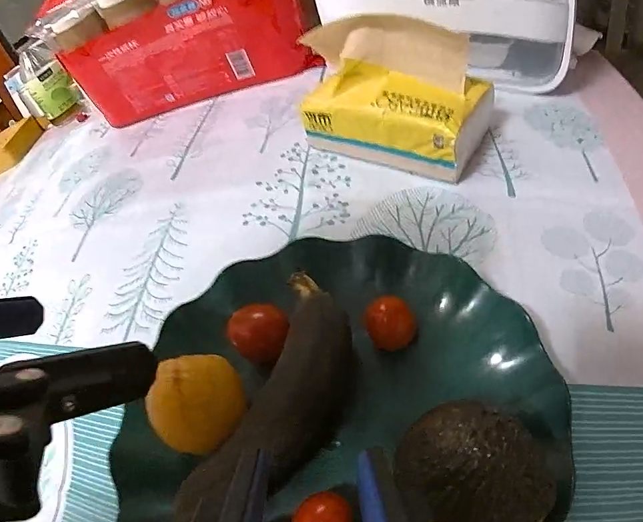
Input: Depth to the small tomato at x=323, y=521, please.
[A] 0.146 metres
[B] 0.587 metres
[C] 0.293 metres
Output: [A]
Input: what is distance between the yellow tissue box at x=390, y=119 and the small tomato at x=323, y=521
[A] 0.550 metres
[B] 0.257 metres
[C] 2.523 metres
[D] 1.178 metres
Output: [B]
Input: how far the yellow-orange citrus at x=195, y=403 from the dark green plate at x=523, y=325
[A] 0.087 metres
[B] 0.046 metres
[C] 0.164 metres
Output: [C]
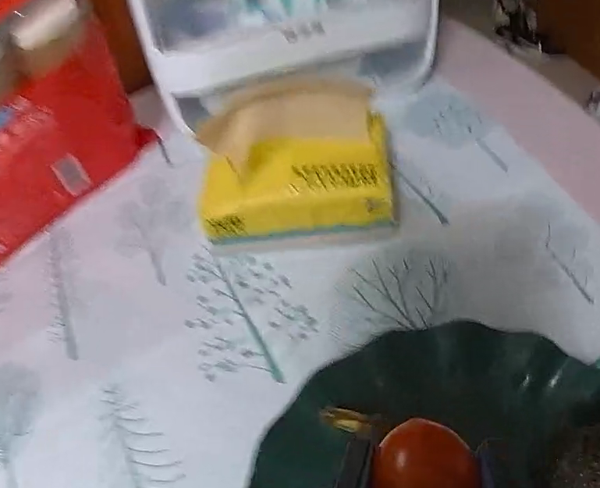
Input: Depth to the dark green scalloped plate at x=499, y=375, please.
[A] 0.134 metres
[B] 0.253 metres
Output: [B]
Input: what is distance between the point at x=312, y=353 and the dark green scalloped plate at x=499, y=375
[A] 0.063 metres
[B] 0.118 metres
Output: [B]
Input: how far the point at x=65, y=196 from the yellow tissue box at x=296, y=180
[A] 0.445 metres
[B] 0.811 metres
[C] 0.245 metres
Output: [C]
